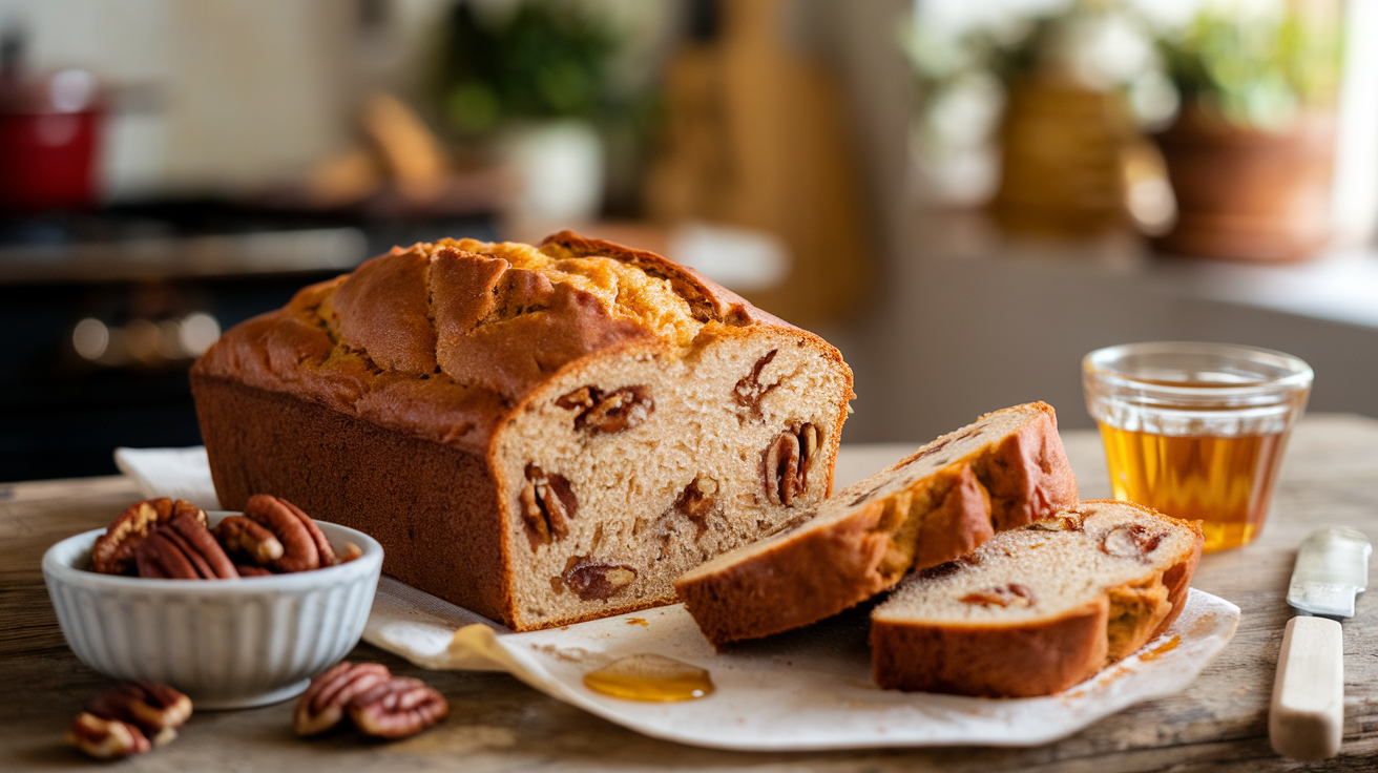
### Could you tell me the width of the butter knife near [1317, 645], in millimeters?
About 17 millimeters, judging by the image.

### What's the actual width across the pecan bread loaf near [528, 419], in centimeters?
I'd put it at 12.6 centimeters.

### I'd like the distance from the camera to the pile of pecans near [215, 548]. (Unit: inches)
21.3 inches, roughly.

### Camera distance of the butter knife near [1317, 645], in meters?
Its depth is about 0.581 meters.

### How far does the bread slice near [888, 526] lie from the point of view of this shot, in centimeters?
Maybe 58.7 centimeters.

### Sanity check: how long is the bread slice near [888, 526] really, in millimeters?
About 119 millimeters, I think.

